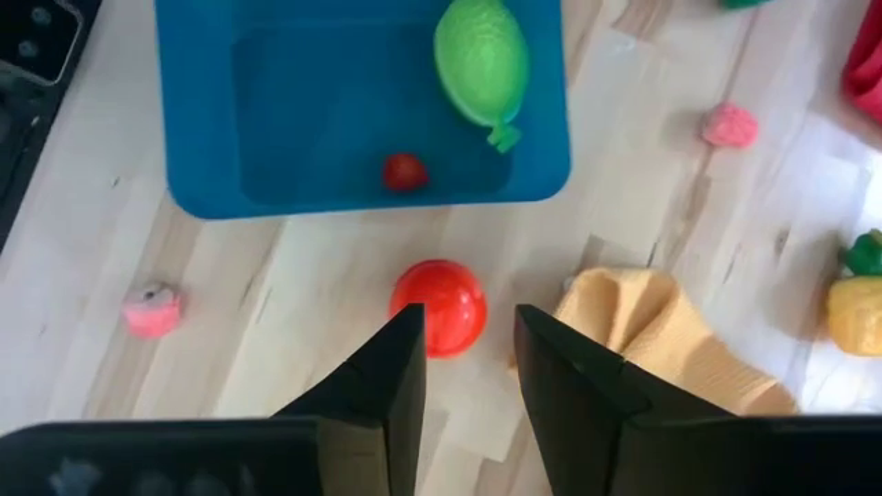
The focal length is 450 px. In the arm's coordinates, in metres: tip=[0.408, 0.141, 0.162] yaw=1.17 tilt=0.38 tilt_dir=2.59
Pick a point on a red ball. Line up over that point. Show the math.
Red ball: pixel (440, 306)
Where the gripper would land: (442, 285)
Error right in the image ≈ -0.002 m
Error up in the image ≈ -0.012 m
Image right, in the arm's axes = (cos(yaw), sin(yaw)) = (cos(1.17), sin(1.17)) = (0.390, 0.921)
Image up, in the arm's axes = (-sin(yaw), cos(yaw)) = (-0.921, 0.390)
Move = error right * image right + error up * image up = -0.002 * (0.390, 0.921) + (-0.012) * (-0.921, 0.390) = (0.010, -0.007) m
Target = tip + move = (0.408, 0.141) + (0.010, -0.007) = (0.418, 0.134) m
Length of the move = sqrt(0.010^2 + (-0.007)^2) = 0.012 m
Already lined up (within 0.02 m)? 0.012 < 0.02, so yes
